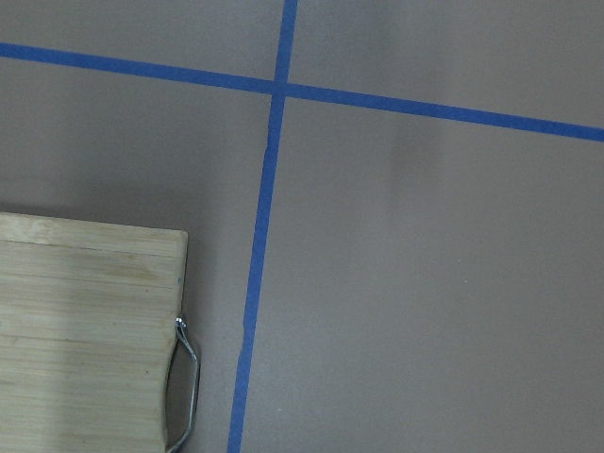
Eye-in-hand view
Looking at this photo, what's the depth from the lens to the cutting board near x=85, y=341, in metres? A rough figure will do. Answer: The depth is 0.31 m.
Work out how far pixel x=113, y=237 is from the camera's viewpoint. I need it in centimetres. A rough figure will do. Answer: It's 31 cm away.
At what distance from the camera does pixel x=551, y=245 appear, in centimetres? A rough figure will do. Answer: It's 35 cm away.
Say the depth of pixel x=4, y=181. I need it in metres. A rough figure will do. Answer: 0.32 m from the camera.
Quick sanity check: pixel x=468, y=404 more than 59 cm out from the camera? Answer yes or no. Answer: No
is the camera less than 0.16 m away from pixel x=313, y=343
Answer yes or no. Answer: No
